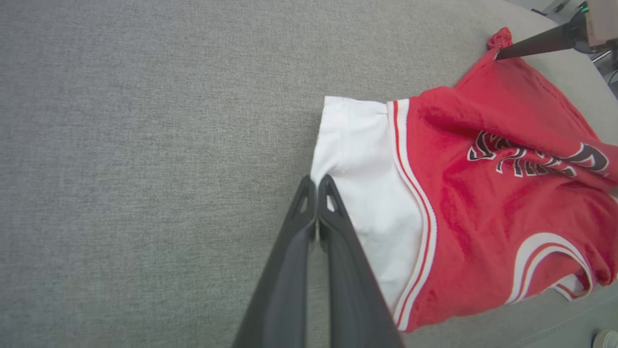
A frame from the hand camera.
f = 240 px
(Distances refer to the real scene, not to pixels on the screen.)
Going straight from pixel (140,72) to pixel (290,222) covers 0.157 meters.
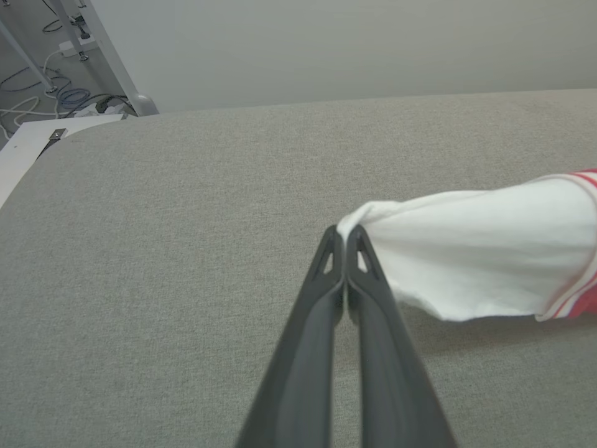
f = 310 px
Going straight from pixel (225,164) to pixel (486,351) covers 0.317 meters.
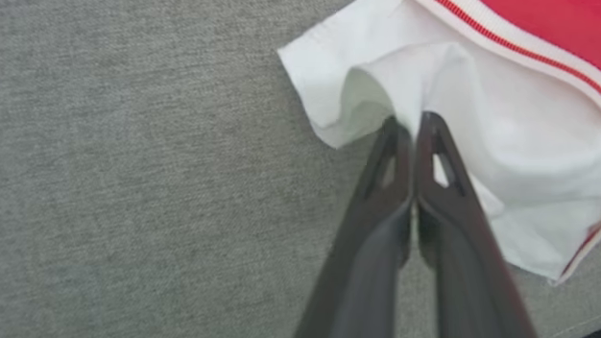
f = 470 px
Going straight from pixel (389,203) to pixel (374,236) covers 0.008 meters.
